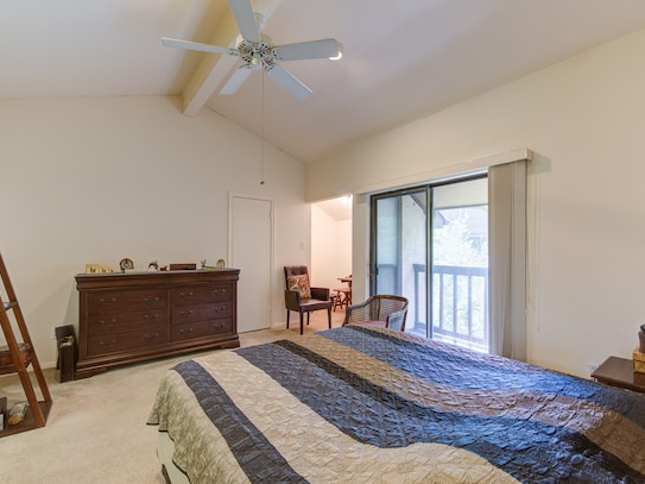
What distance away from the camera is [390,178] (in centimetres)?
388

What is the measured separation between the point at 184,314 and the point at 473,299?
326cm

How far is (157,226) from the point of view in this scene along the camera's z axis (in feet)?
13.6

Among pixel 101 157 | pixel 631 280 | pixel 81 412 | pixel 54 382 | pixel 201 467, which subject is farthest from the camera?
pixel 101 157

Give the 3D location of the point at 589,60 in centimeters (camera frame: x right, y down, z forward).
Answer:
(200, -135, 228)

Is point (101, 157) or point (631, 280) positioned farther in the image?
point (101, 157)

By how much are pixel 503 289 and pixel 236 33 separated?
3119mm

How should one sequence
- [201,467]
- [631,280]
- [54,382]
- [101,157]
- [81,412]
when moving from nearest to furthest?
[201,467] → [631,280] → [81,412] → [54,382] → [101,157]

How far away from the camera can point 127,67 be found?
3.31 metres

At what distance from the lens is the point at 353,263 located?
4.50 meters

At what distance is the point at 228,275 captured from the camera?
4090 millimetres

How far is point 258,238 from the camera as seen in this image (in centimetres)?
499

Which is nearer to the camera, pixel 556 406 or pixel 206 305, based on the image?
pixel 556 406

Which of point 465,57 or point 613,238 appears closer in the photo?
point 613,238

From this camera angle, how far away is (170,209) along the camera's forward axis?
4242mm

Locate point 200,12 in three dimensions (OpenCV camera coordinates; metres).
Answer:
(-1.02, -1.92, 2.66)

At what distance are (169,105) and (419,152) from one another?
332cm

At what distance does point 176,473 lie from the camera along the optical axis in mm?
1385

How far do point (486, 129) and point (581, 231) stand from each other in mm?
1213

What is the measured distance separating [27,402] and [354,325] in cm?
252

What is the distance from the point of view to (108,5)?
241 cm

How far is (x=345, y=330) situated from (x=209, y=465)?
137 cm

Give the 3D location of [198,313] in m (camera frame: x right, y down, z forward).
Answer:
(-1.49, 0.87, 3.87)
